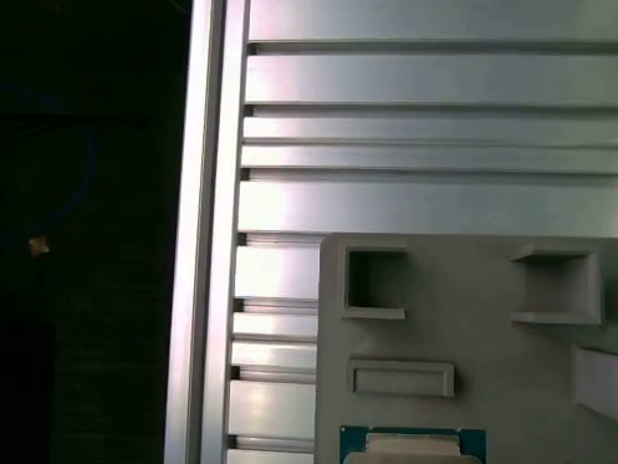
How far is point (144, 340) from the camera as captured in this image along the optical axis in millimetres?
1129

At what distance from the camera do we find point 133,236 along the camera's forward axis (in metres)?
1.163

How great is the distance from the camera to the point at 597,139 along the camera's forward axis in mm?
275

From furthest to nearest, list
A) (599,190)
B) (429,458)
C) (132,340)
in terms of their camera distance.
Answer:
(132,340), (599,190), (429,458)

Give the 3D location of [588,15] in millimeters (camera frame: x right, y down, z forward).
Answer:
(165, -127, 284)

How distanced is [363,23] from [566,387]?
0.242 m

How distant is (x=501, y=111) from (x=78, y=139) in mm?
1145

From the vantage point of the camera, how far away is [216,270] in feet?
0.975

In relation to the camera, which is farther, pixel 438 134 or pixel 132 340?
pixel 132 340

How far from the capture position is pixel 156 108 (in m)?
1.196

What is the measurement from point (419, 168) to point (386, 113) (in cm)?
3.9

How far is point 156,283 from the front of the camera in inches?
44.97

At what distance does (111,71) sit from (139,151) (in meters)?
0.213

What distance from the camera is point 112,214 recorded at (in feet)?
3.861

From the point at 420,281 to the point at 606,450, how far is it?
0.135 m

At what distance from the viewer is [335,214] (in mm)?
292

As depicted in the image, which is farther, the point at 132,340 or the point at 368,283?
the point at 132,340

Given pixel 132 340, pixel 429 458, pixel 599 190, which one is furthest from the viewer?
pixel 132 340

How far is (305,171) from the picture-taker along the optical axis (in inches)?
11.83

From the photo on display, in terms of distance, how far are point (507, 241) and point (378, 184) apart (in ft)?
0.265

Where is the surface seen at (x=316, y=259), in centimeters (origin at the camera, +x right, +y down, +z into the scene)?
(0.5, 1.6, 29.0)

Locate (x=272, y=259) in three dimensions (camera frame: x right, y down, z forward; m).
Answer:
(-0.021, 0.016, 0.294)

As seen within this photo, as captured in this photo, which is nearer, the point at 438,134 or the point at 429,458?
the point at 429,458
